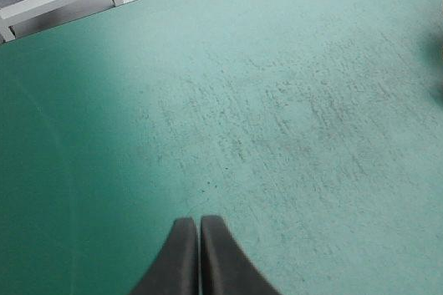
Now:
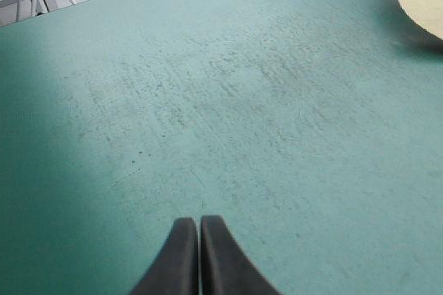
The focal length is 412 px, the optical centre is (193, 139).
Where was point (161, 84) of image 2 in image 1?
[224, 111]
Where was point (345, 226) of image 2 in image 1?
[365, 274]
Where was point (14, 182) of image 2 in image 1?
[111, 198]
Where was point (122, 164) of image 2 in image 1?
[194, 192]
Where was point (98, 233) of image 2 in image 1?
hidden
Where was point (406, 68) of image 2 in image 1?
[438, 124]
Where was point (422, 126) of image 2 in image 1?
[440, 189]
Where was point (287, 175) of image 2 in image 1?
[325, 222]
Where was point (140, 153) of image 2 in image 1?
[208, 183]
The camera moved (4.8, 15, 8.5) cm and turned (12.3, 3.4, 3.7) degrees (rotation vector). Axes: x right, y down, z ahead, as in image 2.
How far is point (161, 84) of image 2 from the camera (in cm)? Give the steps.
In image 1: (224, 111)
Lens distortion: small
Without the rotation = (224, 111) rotated by (-12.3, -3.4, -3.7) degrees = (201, 199)
Disparity in y = 199 − 84 = 115 px
Pixels from centre = 199 − 139 = 60 px
Depth = (focal length × move down − pixels from centre × move ahead) ÷ disparity = (412 × 15 − 60 × 8.5) ÷ 115 = (6180 − 510) ÷ 115 = 5670 ÷ 115 = 49.3 cm
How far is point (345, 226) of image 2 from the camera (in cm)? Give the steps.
In image 1: (365, 274)
Lens distortion: small
Without the rotation = (365, 274) rotated by (-12.3, -3.4, -3.7) degrees = (364, 364)
Disparity in y = 364 − 226 = 138 px
Pixels from centre = 364 − 139 = 225 px
Depth = (focal length × move down − pixels from centre × move ahead) ÷ disparity = (412 × 15 − 225 × 8.5) ÷ 138 = (6180 − 1912.5) ÷ 138 = 4267.5 ÷ 138 = 30.9 cm
